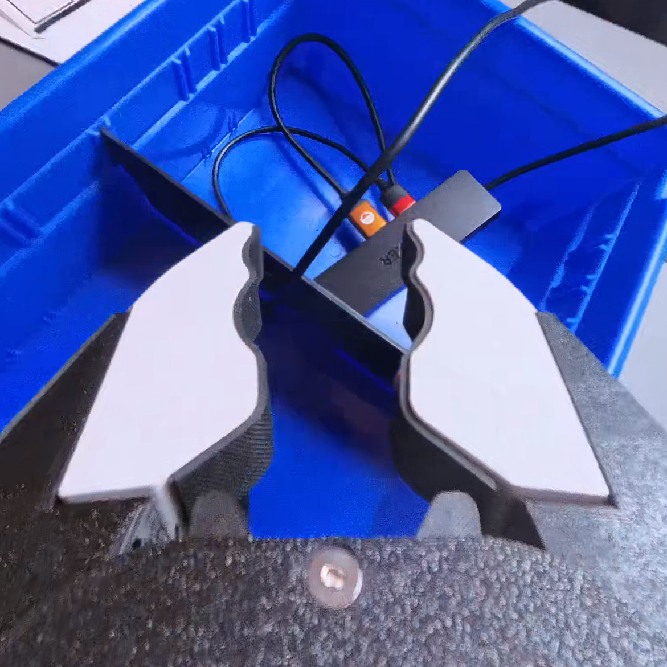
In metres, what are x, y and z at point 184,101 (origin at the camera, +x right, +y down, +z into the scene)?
(-0.070, -0.110, 0.200)

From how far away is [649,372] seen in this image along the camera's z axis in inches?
10.93

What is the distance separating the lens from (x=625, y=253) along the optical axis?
7.28 inches

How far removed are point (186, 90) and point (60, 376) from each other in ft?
0.54

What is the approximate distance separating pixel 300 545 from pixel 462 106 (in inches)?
9.28

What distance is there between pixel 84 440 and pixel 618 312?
0.568 feet

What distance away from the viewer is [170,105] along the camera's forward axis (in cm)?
19.4

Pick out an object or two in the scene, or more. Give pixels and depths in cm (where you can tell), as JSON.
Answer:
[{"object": "black divider", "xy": [166, 182], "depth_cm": 17.4}, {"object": "red plug", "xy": [402, 200], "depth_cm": 23.4}, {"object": "black hub", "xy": [457, 207], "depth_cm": 22.5}, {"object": "orange plug", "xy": [364, 219]}]

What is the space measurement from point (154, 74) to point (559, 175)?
0.20 metres

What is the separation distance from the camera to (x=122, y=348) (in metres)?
0.09

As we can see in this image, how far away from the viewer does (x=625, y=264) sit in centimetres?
18.1

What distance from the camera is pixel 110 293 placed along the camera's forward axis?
0.23 meters

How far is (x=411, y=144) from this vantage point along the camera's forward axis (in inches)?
10.62

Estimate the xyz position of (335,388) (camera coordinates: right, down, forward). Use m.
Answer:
(0.001, 0.025, 0.244)

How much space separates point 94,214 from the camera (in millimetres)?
199
